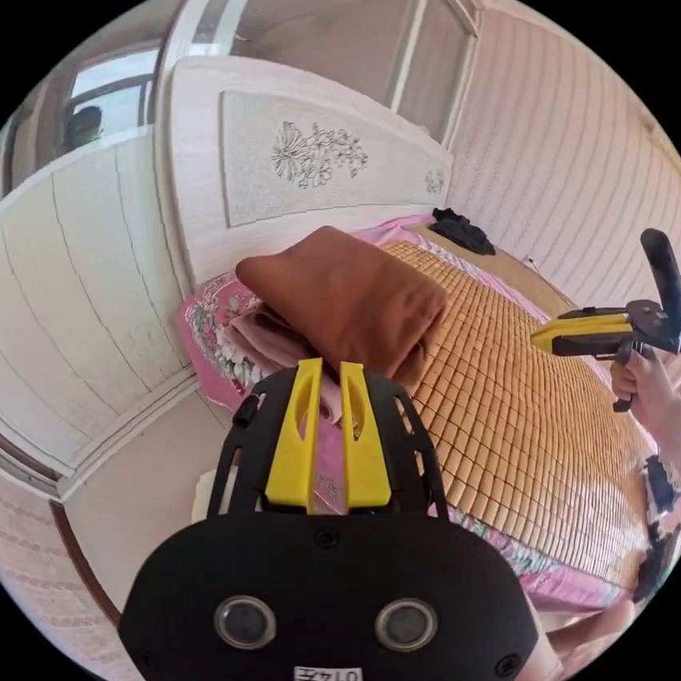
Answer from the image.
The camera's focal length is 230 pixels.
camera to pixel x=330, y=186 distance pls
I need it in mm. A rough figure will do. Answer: 678 millimeters
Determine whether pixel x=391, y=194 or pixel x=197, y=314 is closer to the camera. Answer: pixel x=197, y=314
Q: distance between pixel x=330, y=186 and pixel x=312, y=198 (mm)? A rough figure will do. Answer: 91 millimeters
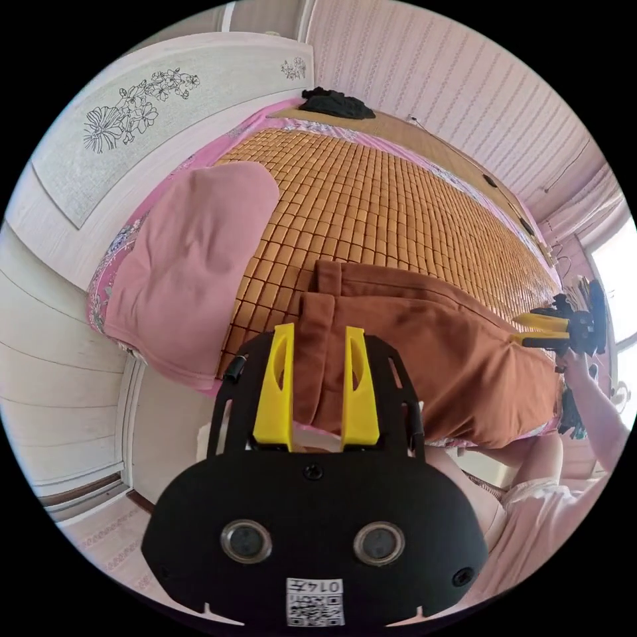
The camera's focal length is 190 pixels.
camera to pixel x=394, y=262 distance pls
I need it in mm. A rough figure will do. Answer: 347 millimeters
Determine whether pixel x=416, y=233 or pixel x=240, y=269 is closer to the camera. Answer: pixel x=240, y=269
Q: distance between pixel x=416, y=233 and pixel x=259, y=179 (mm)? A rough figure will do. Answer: 372 millimeters
